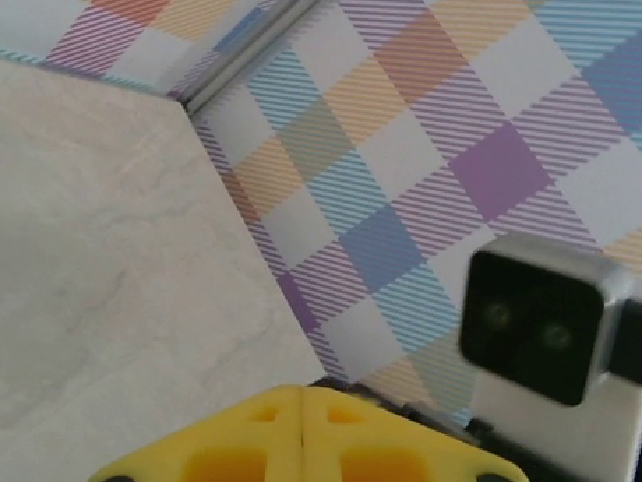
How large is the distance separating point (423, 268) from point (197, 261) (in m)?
0.284

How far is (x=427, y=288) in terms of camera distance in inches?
27.57

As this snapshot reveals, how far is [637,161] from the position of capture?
0.595m

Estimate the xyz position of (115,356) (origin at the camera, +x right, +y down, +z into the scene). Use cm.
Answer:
(-16.7, 9.4, 44.3)

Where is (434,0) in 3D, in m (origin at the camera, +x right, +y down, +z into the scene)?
(0.142, -0.300, 0.671)

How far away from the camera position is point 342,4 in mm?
723

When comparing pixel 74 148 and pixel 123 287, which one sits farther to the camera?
pixel 74 148

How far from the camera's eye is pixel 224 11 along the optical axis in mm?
685

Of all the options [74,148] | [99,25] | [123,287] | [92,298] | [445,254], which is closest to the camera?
[92,298]

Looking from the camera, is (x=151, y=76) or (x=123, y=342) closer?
(x=123, y=342)

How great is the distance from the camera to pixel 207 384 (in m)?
0.510

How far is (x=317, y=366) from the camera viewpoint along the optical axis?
67.9 centimetres

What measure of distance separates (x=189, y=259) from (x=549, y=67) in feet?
1.508

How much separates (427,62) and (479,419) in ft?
1.865

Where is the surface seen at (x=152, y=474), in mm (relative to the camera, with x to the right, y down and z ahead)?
(-20, 27, 64)

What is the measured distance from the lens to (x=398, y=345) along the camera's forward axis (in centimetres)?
72.0

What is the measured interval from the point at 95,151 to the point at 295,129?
0.295 metres

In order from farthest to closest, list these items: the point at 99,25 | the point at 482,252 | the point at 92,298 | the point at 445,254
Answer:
1. the point at 445,254
2. the point at 99,25
3. the point at 92,298
4. the point at 482,252

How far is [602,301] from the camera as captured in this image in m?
0.153

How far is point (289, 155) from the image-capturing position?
0.772m

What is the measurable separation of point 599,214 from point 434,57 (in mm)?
266

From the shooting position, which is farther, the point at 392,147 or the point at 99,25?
the point at 392,147

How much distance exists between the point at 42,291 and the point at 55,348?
4.8 centimetres
